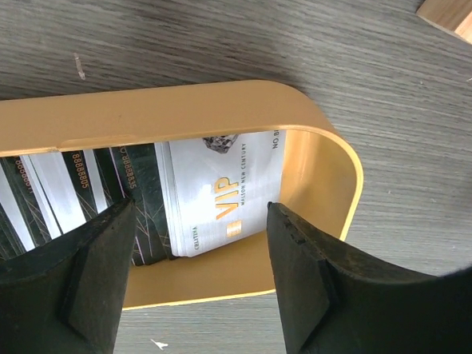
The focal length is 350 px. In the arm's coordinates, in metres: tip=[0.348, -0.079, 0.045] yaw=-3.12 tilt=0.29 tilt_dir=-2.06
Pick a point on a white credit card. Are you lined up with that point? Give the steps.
White credit card: at (228, 166)
Where the gripper would land: (198, 194)
Offset right in the image ≈ 0.014 m
Offset up in the image ≈ 0.014 m
Image right, in the arm's axes = (cos(yaw), sin(yaw)) = (cos(-3.12), sin(-3.12)) = (-1.000, -0.022)
Image up, in the arm's axes = (-sin(yaw), cos(yaw)) = (0.022, -1.000)
Move = offset right × image right + offset up × image up = 0.014 × (-1.000, -0.022) + 0.014 × (0.022, -1.000) = (-0.014, -0.014) m
Goal = tip + move = (0.348, -0.079) + (-0.014, -0.014) = (0.334, -0.093) m
Distance to move = √((-0.014)² + (-0.014)²) = 0.01980 m
Lined up (within 0.02 m)? 0.01980 < 0.02, so yes
